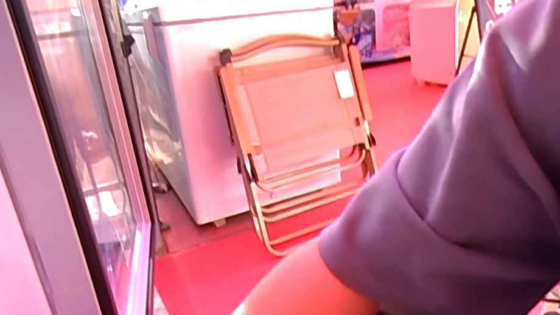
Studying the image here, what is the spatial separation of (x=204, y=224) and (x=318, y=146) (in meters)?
0.558

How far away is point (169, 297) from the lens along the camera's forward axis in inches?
51.32

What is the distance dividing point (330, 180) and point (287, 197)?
20.6 centimetres

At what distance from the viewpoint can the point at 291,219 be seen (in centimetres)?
157.9

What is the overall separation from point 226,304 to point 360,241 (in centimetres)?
101.6

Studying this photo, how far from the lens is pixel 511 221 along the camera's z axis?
0.292m

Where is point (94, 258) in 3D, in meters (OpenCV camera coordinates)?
(-0.198, 0.108, 0.441)

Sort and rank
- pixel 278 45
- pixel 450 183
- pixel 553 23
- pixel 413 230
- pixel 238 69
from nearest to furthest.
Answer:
pixel 553 23 < pixel 450 183 < pixel 413 230 < pixel 238 69 < pixel 278 45

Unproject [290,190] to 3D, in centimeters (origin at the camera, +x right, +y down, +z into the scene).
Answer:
(4.0, 13.0, 165.1)

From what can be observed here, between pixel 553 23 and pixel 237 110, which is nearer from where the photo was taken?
pixel 553 23

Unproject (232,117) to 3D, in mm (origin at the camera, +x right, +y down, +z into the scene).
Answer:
(-166, -140, 1439)

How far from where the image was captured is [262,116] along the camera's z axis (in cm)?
146.8

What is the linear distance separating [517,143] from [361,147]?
1445mm

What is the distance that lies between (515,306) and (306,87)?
128.3 centimetres

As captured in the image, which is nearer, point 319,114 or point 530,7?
point 530,7

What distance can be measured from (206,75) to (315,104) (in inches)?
16.50

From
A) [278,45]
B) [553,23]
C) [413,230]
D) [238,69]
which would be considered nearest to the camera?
[553,23]

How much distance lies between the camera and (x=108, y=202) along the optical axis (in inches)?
85.22

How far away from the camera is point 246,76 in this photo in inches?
56.85

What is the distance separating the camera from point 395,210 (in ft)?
1.047

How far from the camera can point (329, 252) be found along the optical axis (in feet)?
1.148

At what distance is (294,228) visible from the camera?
1589mm

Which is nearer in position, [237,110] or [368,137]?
[237,110]
